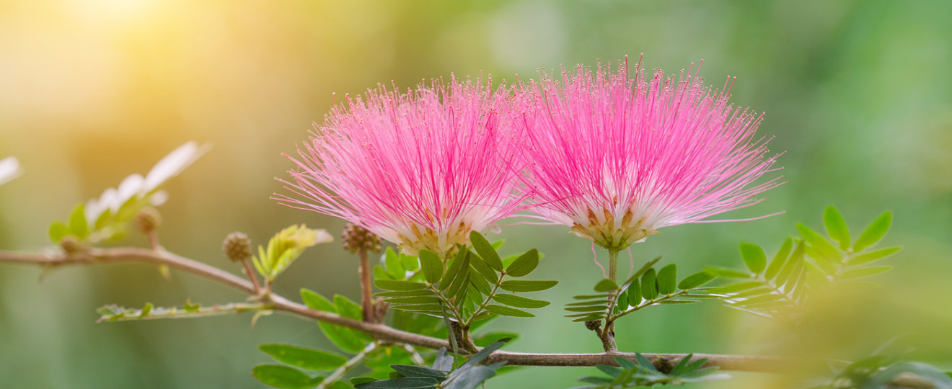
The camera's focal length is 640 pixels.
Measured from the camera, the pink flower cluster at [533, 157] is 118 mm away.
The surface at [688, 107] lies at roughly 117 mm from the camera.
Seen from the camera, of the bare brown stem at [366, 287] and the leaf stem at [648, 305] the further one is the bare brown stem.
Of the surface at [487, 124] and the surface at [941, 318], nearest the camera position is the surface at [941, 318].
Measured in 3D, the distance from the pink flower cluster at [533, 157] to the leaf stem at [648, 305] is 35 mm.
